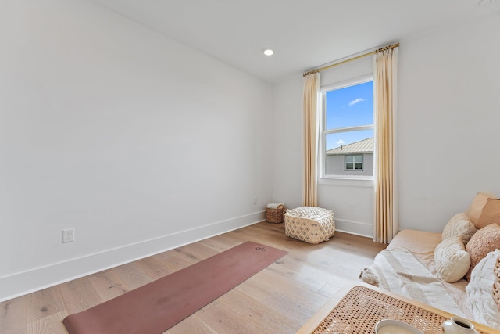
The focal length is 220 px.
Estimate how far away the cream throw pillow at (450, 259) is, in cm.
151.9
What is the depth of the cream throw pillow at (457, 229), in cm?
187.2
